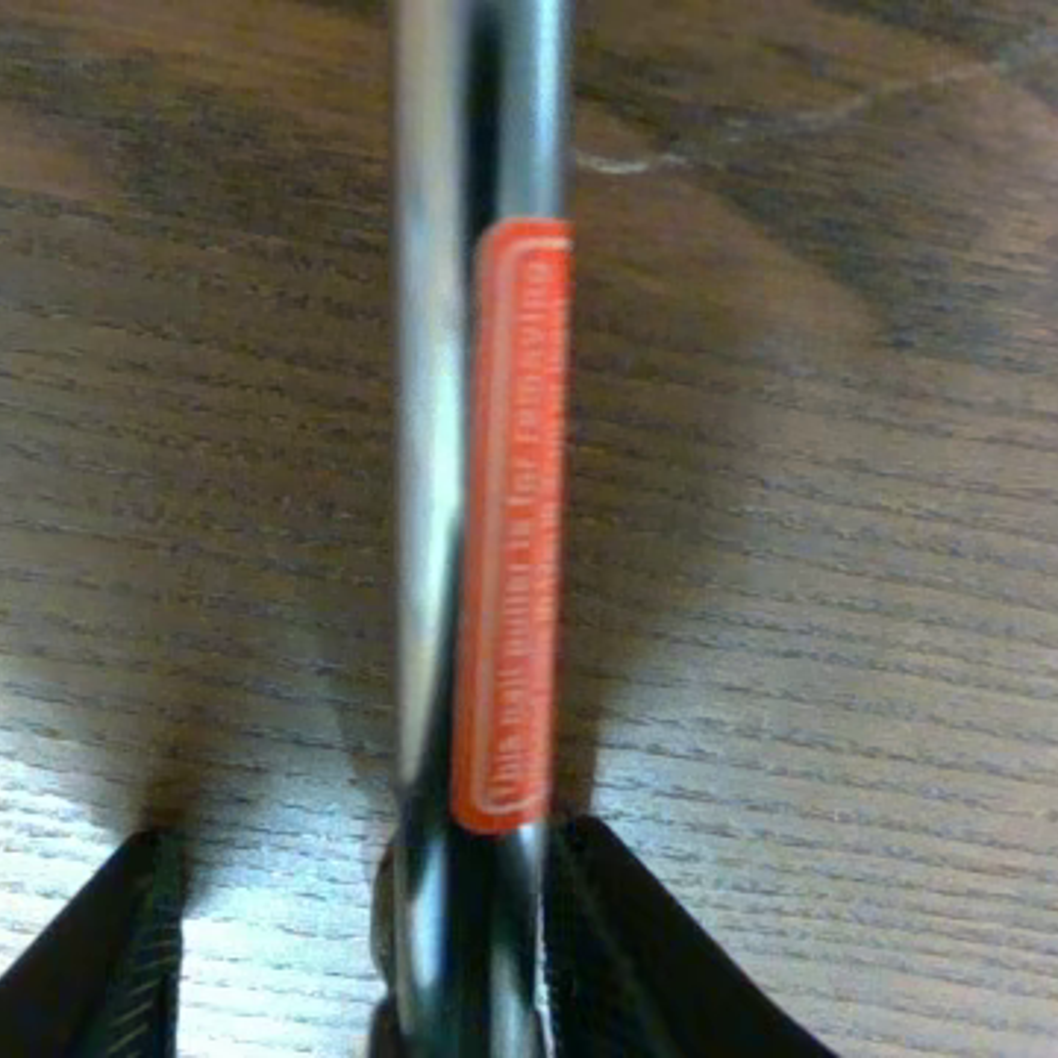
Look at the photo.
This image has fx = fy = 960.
longest dimension the orange label
(1) 0.103 meters
(2) 0.024 meters
(3) 0.049 meters
=> 3
